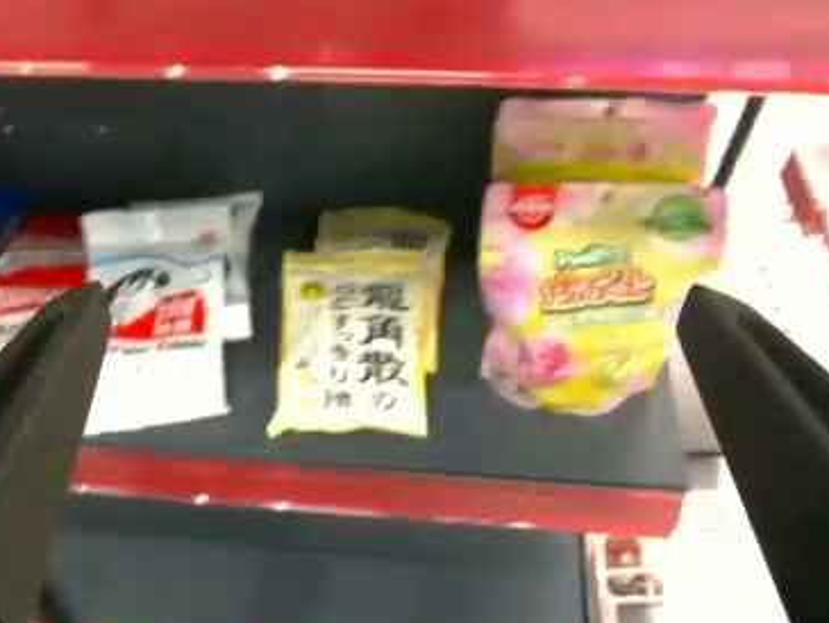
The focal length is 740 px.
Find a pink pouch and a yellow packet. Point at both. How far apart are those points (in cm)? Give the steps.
Pink pouch: at (605, 287), depth ≈ 54.5 cm
Yellow packet: at (355, 344), depth ≈ 65.9 cm
Offset in the image plane ≈ 18.6 cm
Depth offset = 65.9 - 54.5 = 11.4 cm
Total distance = √(offset in the image plane² + depth offset²) = √(18.6² + 11.4²) = 21.8 cm
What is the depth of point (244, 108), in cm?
71.4
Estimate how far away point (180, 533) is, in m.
1.02
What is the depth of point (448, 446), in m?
0.62
